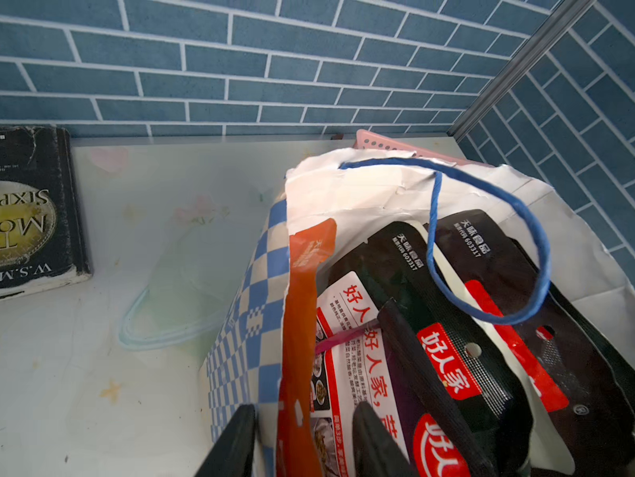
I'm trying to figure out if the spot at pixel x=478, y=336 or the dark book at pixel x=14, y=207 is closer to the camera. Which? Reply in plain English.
the spot at pixel x=478, y=336
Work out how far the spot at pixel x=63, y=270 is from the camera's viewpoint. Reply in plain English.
It's about 28.8cm away.
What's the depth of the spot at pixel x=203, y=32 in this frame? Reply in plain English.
The spot at pixel x=203, y=32 sits about 35.5cm away.
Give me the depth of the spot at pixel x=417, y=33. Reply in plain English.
48.6cm.
